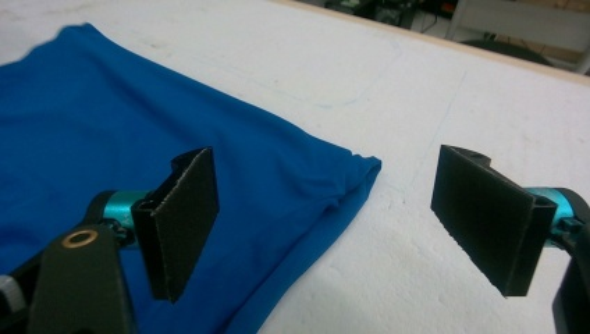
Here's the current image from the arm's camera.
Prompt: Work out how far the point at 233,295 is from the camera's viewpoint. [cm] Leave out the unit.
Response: 14.3

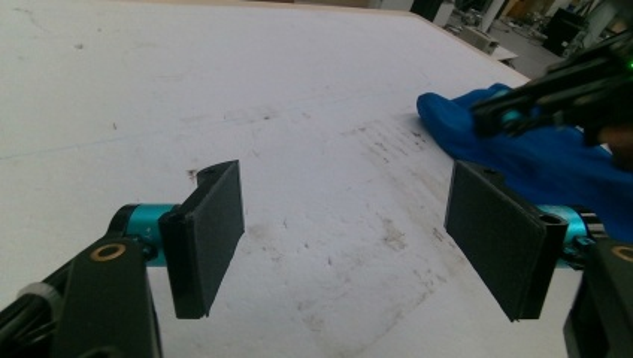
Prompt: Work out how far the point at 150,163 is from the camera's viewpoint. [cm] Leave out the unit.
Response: 17.3

